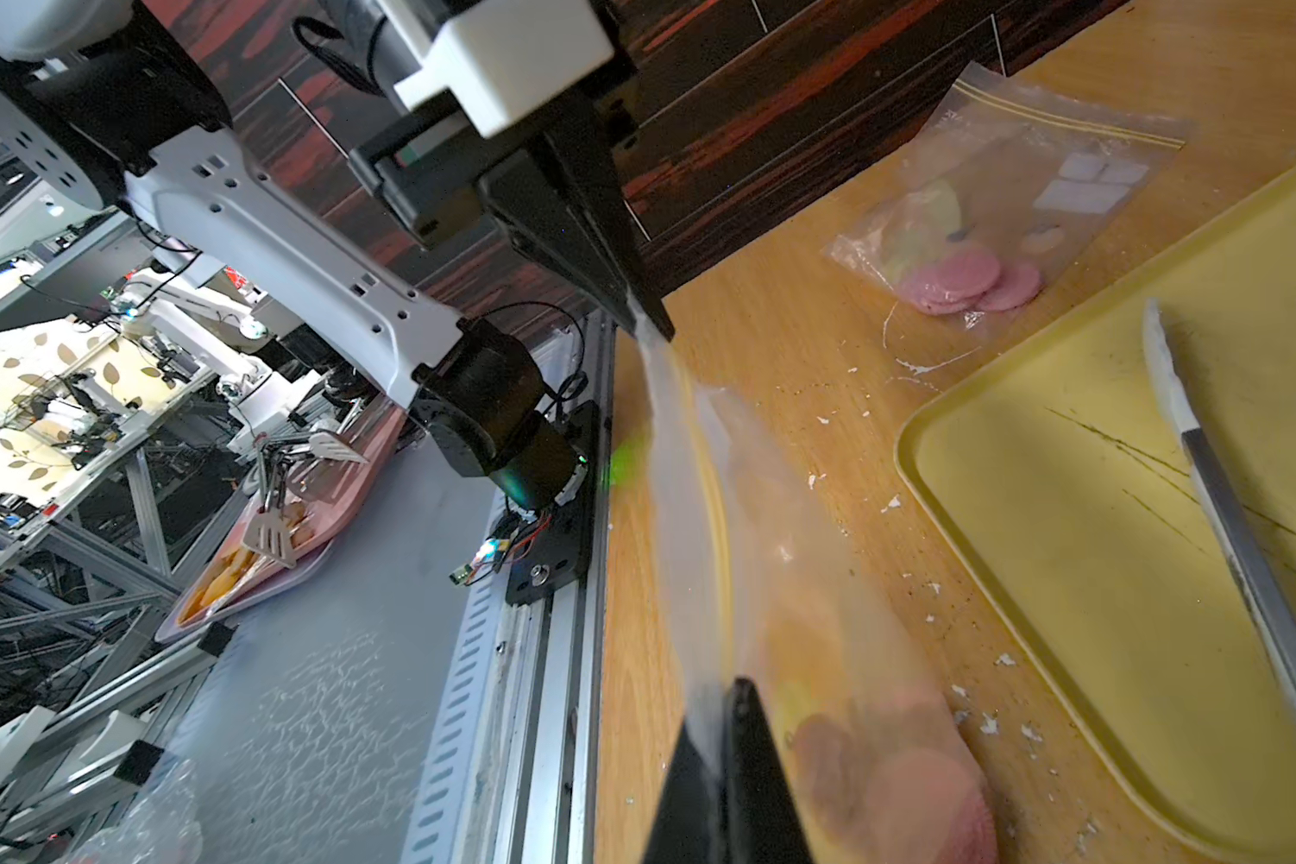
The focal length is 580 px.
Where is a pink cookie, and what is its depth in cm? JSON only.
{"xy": [1014, 291], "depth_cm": 38.3}
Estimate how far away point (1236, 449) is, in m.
0.249
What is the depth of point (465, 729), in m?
0.376
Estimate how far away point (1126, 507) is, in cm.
25.6
